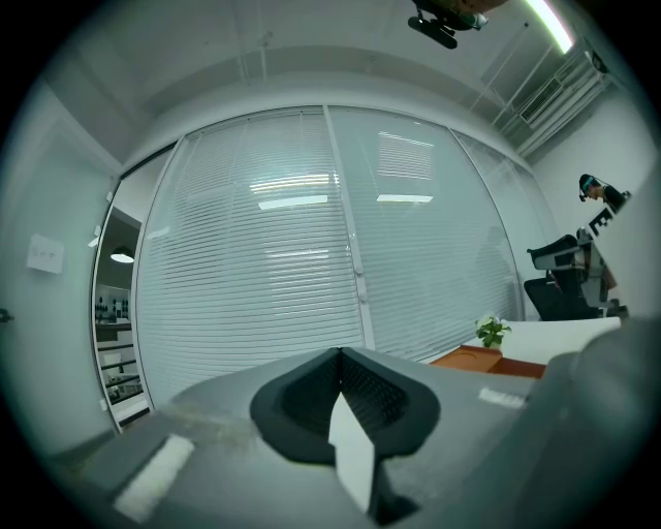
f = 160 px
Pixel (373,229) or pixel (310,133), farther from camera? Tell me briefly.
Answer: Pixel (310,133) lies farther out.
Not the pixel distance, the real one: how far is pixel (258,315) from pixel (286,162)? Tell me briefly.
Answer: Somewhere around 0.677 m.
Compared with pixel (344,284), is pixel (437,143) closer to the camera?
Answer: nope
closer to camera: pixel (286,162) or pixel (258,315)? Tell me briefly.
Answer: Pixel (258,315) sits closer.
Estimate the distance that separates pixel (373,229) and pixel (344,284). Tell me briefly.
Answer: It's about 0.246 m.
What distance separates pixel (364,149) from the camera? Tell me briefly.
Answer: The camera is 0.695 m from pixel (364,149).
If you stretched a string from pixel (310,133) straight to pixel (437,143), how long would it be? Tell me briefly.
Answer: About 0.862 m apart.
